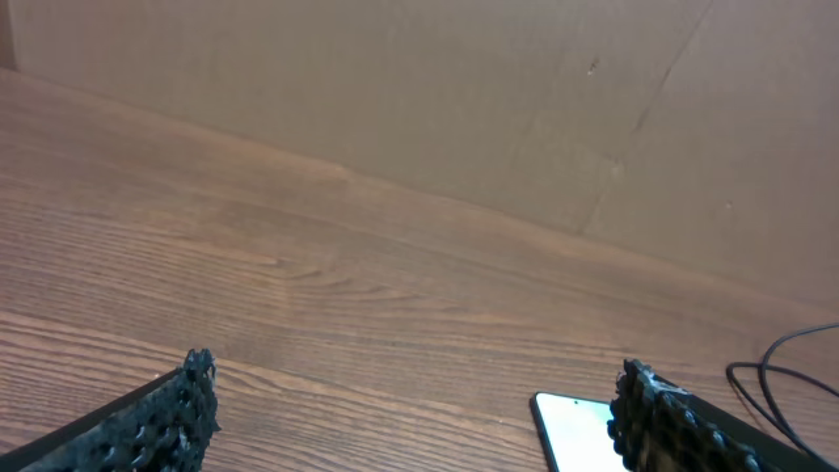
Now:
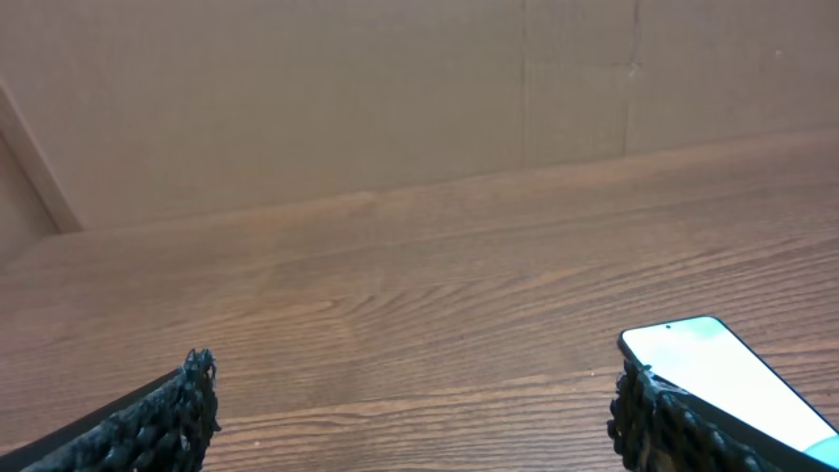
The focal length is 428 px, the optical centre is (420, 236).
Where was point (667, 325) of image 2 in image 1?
[576, 401]
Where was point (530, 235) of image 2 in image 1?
[481, 273]
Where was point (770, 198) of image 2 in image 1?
[681, 323]
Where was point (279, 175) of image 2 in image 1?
[264, 113]
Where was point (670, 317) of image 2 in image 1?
[578, 395]
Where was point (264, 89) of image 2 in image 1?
[287, 25]
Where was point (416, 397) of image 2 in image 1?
[334, 386]
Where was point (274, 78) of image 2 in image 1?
[302, 19]
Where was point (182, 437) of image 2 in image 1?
on the gripper
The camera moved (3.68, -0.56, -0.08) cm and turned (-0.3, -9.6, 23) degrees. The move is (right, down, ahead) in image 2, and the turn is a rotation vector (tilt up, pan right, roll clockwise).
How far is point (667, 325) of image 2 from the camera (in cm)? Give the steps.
Match in image 1: (576, 401)
Lens distortion: small
Corrected for the turn = (576, 401) rotated by (0.3, 9.6, -23) degrees = (720, 318)
Disparity in x = 720 - 667 = 53 px
Pixels from centre = 720 - 420 = 300 px
Depth = (focal length × move right - pixels from centre × move ahead) / disparity = (428 × 3.68 - 300 × (-0.08)) / 53 = (1575.04 - (-24)) / 53 = 1599.04 / 53 = 30.2 cm
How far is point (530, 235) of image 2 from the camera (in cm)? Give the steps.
Match in image 1: (481, 273)
Lens distortion: small
Corrected for the turn = (481, 273) rotated by (0.3, 9.6, -23) degrees = (564, 230)
Disparity in x = 564 - 530 = 34 px
Pixels from centre = 564 - 420 = 144 px
Depth = (focal length × move right - pixels from centre × move ahead) / disparity = (428 × 3.68 - 144 × (-0.08)) / 34 = (1575.04 - (-11.52)) / 34 = 1586.56 / 34 = 46.7 cm
